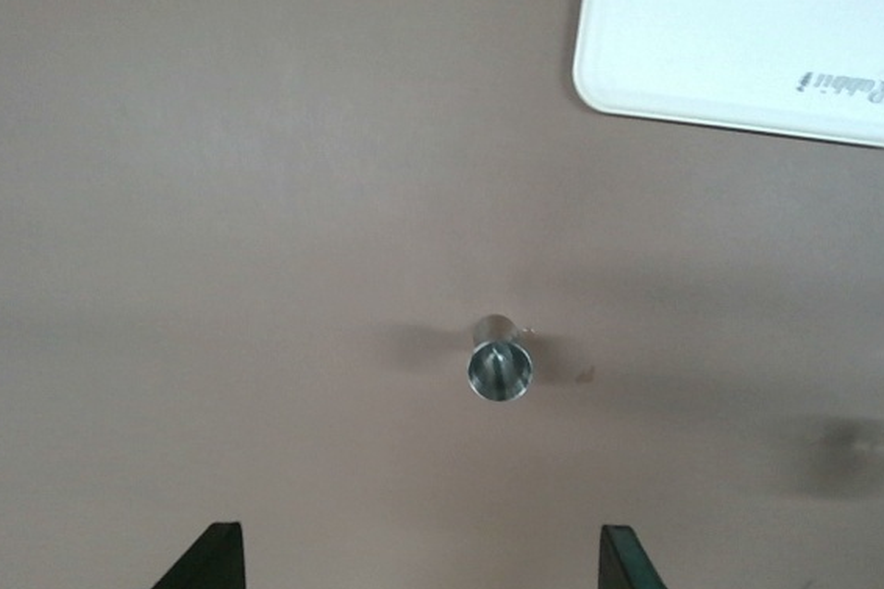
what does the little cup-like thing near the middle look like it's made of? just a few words shiny silver metal
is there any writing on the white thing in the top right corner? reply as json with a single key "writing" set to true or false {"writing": true}
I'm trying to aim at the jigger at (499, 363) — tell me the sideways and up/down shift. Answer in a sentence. The horizontal and vertical correction to target the jigger at (499, 363) is 39 mm right and 15 mm up.
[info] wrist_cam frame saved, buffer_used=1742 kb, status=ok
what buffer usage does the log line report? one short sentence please the log line reports 1742 kb of buffer used.
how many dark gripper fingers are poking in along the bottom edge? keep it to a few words two fingers
